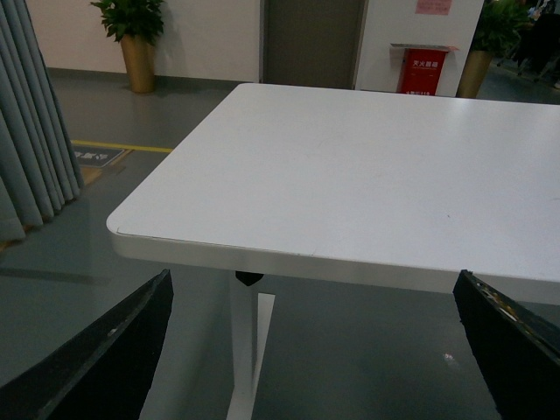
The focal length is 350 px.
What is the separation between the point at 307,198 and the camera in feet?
1.195

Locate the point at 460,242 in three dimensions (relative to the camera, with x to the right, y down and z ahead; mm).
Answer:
(160, 24, 308)

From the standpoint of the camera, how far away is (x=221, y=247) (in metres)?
0.287

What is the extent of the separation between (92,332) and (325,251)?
0.227 metres

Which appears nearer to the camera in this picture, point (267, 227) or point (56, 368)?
point (56, 368)

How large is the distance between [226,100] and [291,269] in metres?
0.492

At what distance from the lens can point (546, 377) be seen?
0.070 m

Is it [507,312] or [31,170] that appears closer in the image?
[507,312]

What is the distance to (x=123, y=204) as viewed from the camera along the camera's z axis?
0.331 m

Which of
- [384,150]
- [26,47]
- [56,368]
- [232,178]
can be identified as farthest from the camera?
[26,47]

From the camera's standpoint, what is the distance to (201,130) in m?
0.530

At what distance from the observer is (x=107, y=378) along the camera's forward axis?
0.070 m

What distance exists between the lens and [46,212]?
1554mm

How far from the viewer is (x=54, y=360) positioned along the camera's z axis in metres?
0.066

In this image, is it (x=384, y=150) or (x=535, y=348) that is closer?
(x=535, y=348)

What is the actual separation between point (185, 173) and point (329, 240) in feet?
0.635

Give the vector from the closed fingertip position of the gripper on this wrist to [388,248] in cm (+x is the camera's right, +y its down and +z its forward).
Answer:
(8.2, 0.6, 19.3)

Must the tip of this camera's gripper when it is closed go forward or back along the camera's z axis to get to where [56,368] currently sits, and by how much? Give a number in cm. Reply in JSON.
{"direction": "back", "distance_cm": 3.8}

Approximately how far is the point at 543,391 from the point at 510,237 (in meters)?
0.294

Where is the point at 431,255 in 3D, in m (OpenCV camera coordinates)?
(0.126, 0.034, 0.289)

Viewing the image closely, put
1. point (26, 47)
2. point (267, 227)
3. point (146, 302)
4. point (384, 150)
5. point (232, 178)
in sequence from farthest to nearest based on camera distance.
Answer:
point (26, 47) → point (384, 150) → point (232, 178) → point (267, 227) → point (146, 302)

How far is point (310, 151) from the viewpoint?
1.558 feet

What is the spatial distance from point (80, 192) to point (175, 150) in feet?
5.140

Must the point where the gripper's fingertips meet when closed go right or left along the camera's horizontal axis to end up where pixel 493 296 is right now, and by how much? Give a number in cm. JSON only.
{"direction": "right", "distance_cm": 4.5}

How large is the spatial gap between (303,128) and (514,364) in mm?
512

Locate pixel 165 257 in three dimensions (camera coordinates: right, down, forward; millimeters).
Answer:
(-98, 37, 301)

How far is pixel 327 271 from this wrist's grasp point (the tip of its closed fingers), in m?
0.189
